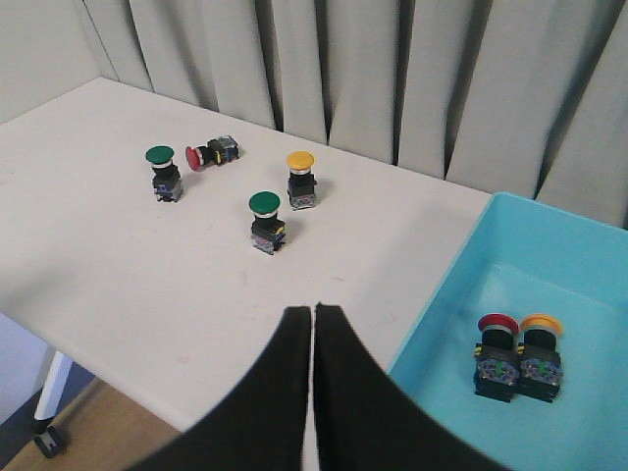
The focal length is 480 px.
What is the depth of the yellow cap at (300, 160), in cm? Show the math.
Actual span ≈ 3.8 cm
Endpoints: (287, 160), (314, 160)
Span in the image = 314 - 287 = 27 px
Distance from the camera = focal length * actual span / span in the image = 480 * 3.8 / 27 = 67.6 cm
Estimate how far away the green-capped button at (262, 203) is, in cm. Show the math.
Actual span ≈ 3.6 cm
Endpoints: (249, 203), (279, 203)
Span in the image = 279 - 249 = 30 px
Distance from the camera = focal length * actual span / span in the image = 480 * 3.6 / 30 = 57.6 cm
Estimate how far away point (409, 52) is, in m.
0.630
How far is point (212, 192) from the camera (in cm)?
72.7
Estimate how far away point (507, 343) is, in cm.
47.0
